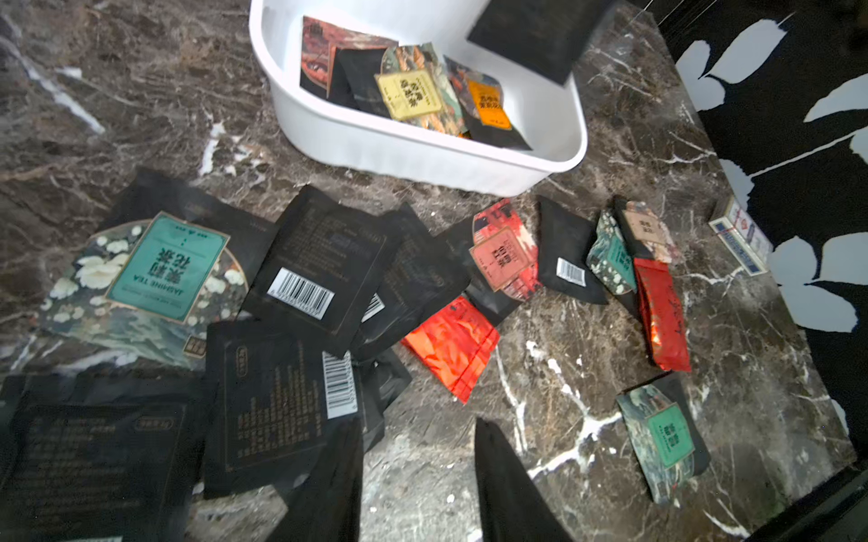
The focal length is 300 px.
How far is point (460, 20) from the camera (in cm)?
28.3
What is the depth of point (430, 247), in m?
0.216
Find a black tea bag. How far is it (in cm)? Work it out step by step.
Location: (330, 256)
Endpoints: (290, 332), (351, 208)
Size in pixels = √((351 − 290)² + (332 − 208)²) = 138 px
True size ≈ 8.4 cm
Distance = focal length × true size / size in pixels = 300 × 8.4 / 138 = 18.3 cm
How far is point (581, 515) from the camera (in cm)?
21.3
